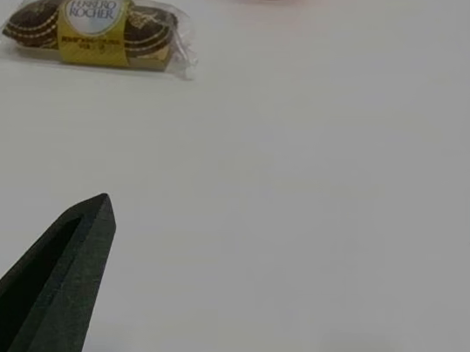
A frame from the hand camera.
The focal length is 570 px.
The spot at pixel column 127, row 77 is 0mm above the table.
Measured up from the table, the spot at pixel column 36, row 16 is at 25mm.
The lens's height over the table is 192mm.
